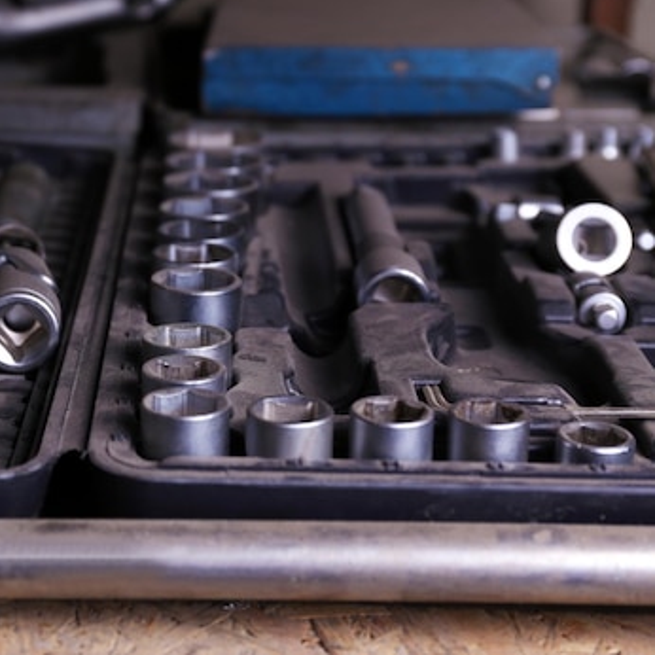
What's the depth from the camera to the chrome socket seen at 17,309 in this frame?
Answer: approx. 691 millimeters
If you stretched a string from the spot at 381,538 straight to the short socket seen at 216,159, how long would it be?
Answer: approx. 274 millimeters
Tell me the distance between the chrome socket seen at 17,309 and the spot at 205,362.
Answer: approx. 76 millimeters
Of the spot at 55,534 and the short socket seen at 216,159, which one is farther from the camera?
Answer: the short socket seen at 216,159
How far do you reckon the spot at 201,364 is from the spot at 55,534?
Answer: approx. 80 millimeters
